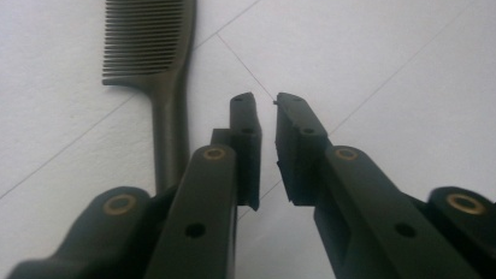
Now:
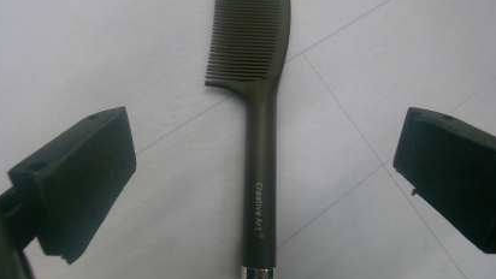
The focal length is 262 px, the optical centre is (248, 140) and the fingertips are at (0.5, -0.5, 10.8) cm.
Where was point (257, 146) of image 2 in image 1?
[164, 147]
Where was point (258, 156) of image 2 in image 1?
[166, 159]
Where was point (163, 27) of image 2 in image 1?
[47, 20]
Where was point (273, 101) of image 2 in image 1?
[182, 94]
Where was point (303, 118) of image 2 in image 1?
[222, 107]
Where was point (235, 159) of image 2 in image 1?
[149, 162]
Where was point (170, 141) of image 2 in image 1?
[73, 151]
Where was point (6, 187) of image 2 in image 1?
out of view
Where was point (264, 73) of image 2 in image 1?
[168, 64]
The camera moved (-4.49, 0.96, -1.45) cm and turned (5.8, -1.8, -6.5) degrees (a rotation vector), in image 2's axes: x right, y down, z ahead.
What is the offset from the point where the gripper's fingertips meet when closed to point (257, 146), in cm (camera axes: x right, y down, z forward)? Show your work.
Same point in image 1: (164, 147)
Lens distortion: small
Corrected for the turn = (164, 147) rotated by (-5.8, 1.8, 6.5) degrees = (171, 164)
Shift in x = 171 - 257 = -86 px
Pixels from centre = 171 - 248 = -77 px
Depth = (focal length * move right - pixels from centre * move ahead) / shift = (262 * (-4.49) - (-77) * (-1.45)) / (-86) = (-1176.38 - 111.65) / (-86) = -1288.03 / (-86) = 15.0 cm
Right of the camera = (x - centre x) * depth / focal length = (257 - 248) * 15.0 / 262 = 0.5 cm
Down from the camera = (y - centre y) * depth / focal length = (146 - 140) * 15.0 / 262 = 0.3 cm
Offset = (right, down, depth) - fingertips = (0.5, 0.3, 15.0) - (0.5, -0.5, 10.8) = (0.0, 0.8, 4.2) cm
Between the fingers? no
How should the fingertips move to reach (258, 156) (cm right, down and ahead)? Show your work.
Same point in image 1: (166, 159)
Lens distortion: small
Corrected for the turn = (166, 159) rotated by (-5.8, 1.8, 6.5) degrees = (171, 177)
Shift in x = 171 - 258 = -87 px
Pixels from centre = 171 - 248 = -77 px
Depth = (focal length * move right - pixels from centre * move ahead) / shift = (262 * (-4.49) - (-77) * (-1.45)) / (-87) = (-1176.38 - 111.65) / (-87) = -1288.03 / (-87) = 14.8 cm
Right of the camera = (x - centre x) * depth / focal length = (258 - 248) * 14.8 / 262 = 0.6 cm
Down from the camera = (y - centre y) * depth / focal length = (156 - 140) * 14.8 / 262 = 0.9 cm
Offset = (right, down, depth) - fingertips = (0.6, 0.9, 14.8) - (0.5, -0.5, 10.8) = (0.1, 1.4, 4.0) cm
Between the fingers? no
